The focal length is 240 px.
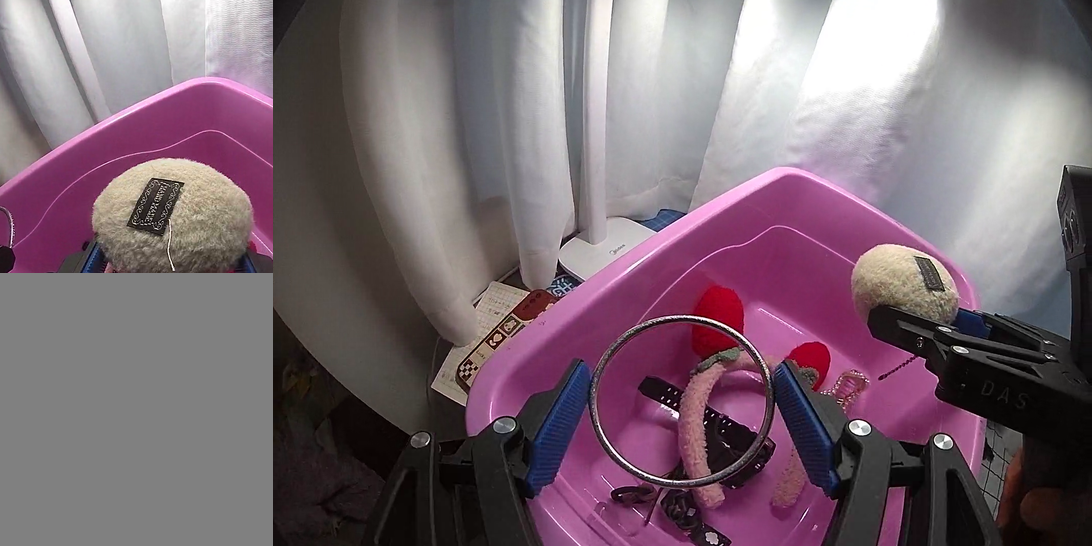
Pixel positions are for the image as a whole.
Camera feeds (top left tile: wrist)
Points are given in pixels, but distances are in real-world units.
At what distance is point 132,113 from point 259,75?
0.131 metres

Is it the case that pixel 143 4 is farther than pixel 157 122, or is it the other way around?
pixel 143 4

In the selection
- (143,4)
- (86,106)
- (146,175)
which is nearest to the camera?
(146,175)

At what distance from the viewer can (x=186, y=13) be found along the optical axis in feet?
0.989

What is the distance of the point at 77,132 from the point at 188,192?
37.1 cm

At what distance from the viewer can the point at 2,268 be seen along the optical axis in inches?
4.53

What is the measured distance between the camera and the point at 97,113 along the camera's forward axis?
446 mm

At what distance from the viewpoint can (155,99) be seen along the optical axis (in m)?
0.249

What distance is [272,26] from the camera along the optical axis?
15.4 cm

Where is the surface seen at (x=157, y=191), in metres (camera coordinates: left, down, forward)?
(-0.009, 0.023, 0.099)

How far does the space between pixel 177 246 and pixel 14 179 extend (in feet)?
0.653

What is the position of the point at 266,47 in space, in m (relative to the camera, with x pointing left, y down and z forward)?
(-0.106, -0.081, 0.171)

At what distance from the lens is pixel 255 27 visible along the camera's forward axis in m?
0.168

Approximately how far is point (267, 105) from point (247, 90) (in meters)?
0.031

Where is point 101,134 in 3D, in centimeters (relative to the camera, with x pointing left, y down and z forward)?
(3.5, -0.2, 23.7)

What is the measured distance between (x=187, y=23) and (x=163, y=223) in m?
0.306

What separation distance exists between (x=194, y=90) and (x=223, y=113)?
0.043 m

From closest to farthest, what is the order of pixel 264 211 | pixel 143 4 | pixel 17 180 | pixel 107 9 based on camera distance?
pixel 17 180
pixel 264 211
pixel 107 9
pixel 143 4

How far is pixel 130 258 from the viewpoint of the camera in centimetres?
8.4

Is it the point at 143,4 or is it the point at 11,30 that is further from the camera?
the point at 143,4

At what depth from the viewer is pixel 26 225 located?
9.19 inches

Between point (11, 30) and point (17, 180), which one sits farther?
point (11, 30)

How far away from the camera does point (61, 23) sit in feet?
1.099
